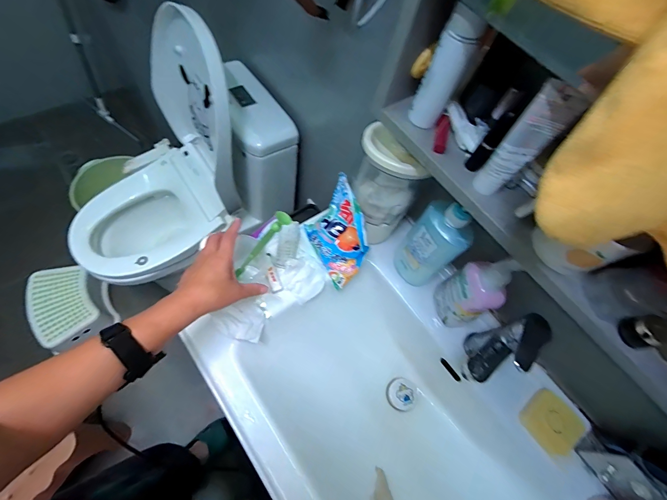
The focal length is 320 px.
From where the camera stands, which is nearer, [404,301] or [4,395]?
[4,395]

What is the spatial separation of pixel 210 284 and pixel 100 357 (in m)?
0.142

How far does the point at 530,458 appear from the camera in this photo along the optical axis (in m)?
0.561

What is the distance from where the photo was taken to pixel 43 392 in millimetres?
301

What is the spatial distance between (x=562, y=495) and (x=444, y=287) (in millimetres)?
384

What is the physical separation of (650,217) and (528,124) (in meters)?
0.140

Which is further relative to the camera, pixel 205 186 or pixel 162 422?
pixel 162 422

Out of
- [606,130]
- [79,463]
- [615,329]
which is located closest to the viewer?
[606,130]

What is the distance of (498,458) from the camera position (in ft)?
1.909

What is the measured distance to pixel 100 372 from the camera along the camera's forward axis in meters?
0.338

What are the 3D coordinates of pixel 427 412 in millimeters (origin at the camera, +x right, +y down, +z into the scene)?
(201, 347, 679)

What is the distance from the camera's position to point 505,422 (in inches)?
23.49

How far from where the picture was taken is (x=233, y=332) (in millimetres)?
529

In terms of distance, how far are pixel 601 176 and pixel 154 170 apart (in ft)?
3.456

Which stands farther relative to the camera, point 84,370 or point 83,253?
point 83,253

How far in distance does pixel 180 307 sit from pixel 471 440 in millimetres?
586

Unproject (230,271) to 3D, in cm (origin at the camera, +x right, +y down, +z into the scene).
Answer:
(-15.0, 3.2, 46.3)

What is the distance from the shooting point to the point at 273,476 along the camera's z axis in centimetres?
47.8

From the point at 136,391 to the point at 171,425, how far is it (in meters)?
0.176

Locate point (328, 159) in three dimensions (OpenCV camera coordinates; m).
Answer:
(-0.017, -0.279, 0.977)

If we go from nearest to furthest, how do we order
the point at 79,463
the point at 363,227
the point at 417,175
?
the point at 417,175, the point at 363,227, the point at 79,463

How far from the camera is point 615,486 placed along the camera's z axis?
50.0 centimetres

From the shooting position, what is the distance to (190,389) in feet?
3.873
